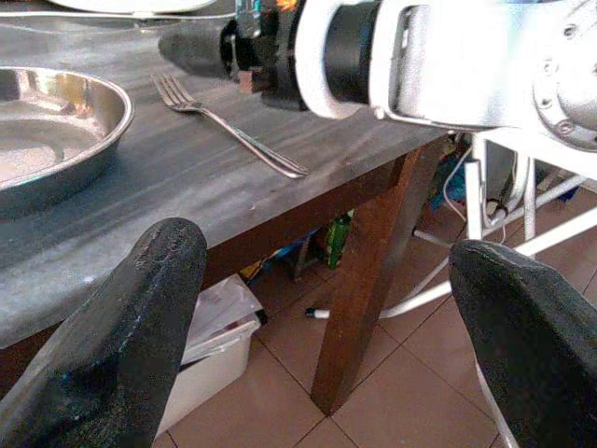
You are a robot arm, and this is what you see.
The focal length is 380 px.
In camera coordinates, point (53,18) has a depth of 0.471 meters.
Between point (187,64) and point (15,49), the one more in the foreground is point (187,64).
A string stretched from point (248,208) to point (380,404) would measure 0.804 meters.
